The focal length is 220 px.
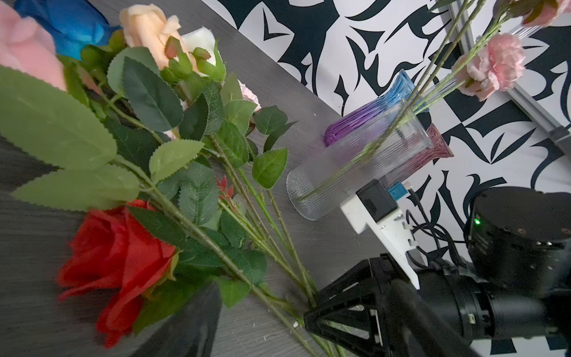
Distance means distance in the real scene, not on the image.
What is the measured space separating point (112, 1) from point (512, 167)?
3.120 ft

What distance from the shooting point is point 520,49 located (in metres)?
0.234

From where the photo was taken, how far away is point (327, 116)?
65.3 centimetres

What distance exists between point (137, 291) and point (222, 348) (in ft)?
0.314

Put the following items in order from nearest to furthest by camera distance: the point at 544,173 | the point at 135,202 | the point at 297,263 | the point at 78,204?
the point at 78,204, the point at 135,202, the point at 297,263, the point at 544,173

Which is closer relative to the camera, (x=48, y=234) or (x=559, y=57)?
(x=48, y=234)

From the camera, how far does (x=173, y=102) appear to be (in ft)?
0.603

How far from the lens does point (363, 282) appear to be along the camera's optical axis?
0.203 m

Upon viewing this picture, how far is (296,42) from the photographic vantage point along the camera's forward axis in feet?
1.865

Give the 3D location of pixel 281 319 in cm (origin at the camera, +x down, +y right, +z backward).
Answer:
(13.7, -0.3, -23.6)

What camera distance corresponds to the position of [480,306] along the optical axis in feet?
0.572

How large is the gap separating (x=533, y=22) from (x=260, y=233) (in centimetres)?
37.5

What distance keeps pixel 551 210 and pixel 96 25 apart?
346 millimetres

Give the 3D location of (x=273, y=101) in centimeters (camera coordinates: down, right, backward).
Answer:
(-15.1, -2.2, -45.4)

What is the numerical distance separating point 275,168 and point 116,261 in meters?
0.123

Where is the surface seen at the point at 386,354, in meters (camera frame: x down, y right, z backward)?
(0.137, 0.086, -0.183)

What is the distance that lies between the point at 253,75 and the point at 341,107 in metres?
0.435

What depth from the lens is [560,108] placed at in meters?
0.543

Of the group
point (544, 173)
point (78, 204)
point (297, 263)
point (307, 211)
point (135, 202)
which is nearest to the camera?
point (78, 204)

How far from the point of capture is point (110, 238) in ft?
0.430

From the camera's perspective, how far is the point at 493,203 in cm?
15.6

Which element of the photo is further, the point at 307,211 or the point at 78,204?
the point at 307,211

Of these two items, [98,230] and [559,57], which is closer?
[98,230]
